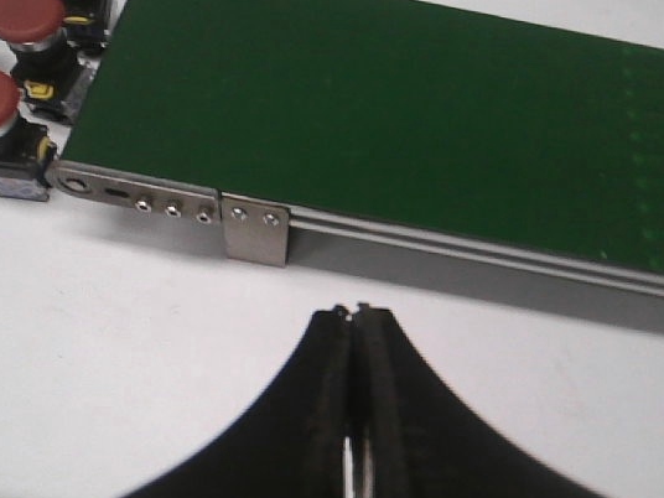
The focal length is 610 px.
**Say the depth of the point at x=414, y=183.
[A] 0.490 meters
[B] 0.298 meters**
[B] 0.298 meters

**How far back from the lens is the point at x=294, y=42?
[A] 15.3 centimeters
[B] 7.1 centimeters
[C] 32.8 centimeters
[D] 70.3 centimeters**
[C] 32.8 centimeters

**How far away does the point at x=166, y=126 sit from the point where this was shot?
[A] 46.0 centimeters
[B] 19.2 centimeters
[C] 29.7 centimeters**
[C] 29.7 centimeters

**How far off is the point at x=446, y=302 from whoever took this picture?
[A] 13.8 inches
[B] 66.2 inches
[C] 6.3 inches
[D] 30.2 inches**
[A] 13.8 inches

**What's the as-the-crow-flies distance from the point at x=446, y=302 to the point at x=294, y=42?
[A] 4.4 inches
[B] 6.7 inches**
[B] 6.7 inches

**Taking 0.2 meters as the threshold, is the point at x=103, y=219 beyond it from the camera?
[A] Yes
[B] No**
[A] Yes

